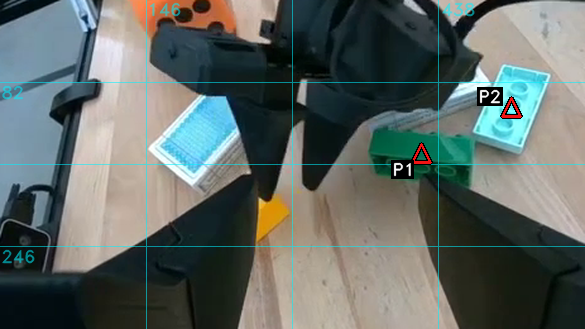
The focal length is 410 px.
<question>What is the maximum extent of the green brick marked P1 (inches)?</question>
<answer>about 2.4 in</answer>
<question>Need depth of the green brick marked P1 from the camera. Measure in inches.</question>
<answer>about 10.1 in</answer>
